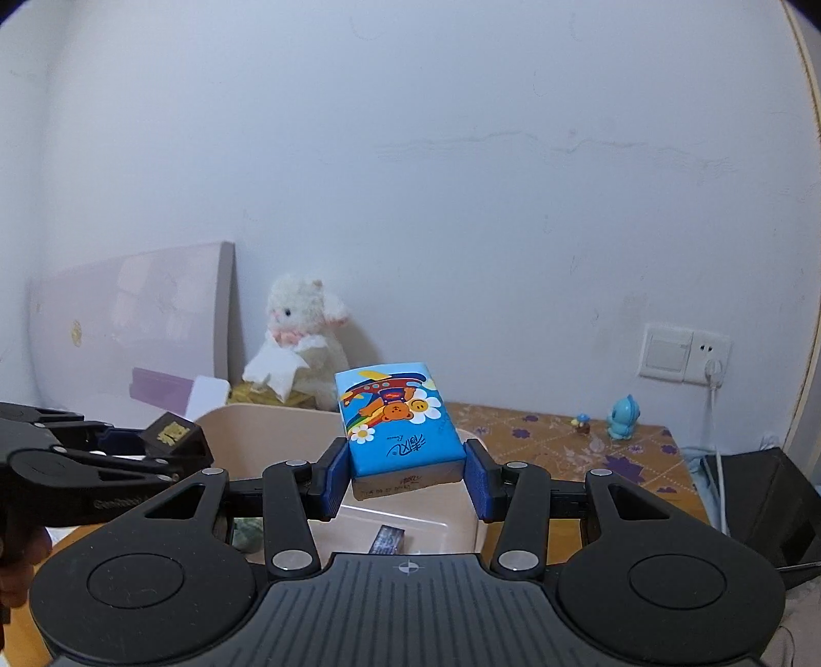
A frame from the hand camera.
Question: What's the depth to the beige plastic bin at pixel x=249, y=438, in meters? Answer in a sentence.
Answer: From the viewpoint of this photo, the beige plastic bin at pixel x=249, y=438 is 0.410 meters away.

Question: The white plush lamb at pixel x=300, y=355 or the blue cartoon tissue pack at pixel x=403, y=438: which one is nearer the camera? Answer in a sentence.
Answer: Looking at the white plush lamb at pixel x=300, y=355 and the blue cartoon tissue pack at pixel x=403, y=438, what sits nearer the lens is the blue cartoon tissue pack.

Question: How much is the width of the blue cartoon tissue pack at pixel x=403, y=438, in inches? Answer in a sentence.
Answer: The real-world width of the blue cartoon tissue pack at pixel x=403, y=438 is close to 1.5 inches.

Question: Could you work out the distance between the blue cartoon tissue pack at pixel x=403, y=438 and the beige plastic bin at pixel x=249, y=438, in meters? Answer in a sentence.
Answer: Measured in 3D, the distance from the blue cartoon tissue pack at pixel x=403, y=438 to the beige plastic bin at pixel x=249, y=438 is 0.332 meters.

